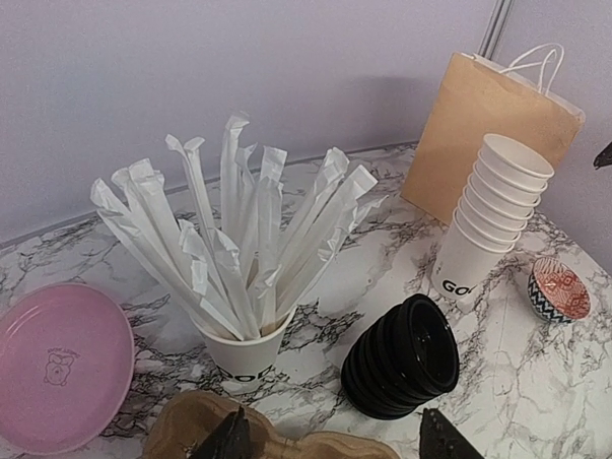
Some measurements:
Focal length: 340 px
Input: From the camera's view, does the top cup sit left or right of the gripper?
Output: right
Input: what vertical direction in the picture gets the gripper away from the top cup, down or up?
Output: down
Input: Would a 0.1 m forward shift leave the gripper's fingertips beyond the top cup? Yes or no?
Output: no
